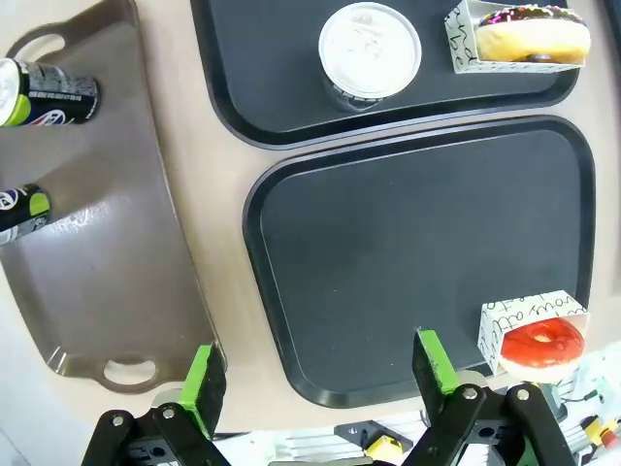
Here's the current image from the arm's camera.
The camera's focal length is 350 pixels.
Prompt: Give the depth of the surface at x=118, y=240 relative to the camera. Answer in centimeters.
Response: 31.5 centimeters.

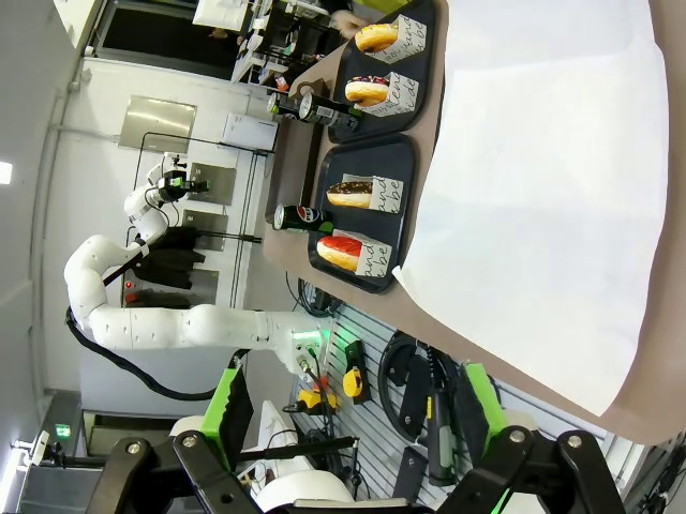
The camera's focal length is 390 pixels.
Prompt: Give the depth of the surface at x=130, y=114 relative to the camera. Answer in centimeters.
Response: 271.9 centimeters.

